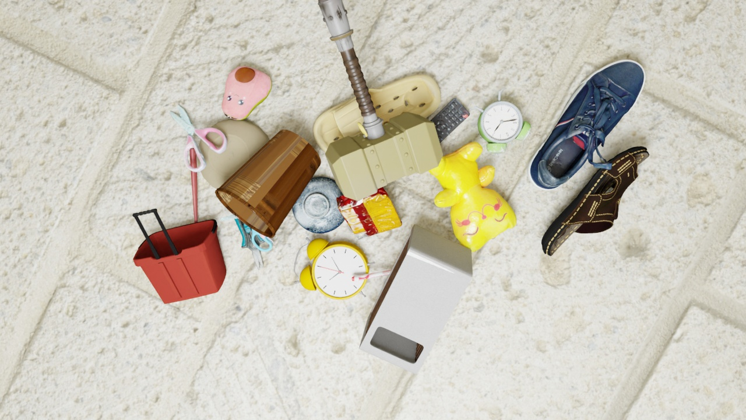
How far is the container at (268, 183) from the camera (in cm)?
99.3
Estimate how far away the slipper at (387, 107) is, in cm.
102.1
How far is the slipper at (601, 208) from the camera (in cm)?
99.8
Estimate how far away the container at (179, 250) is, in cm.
100.3
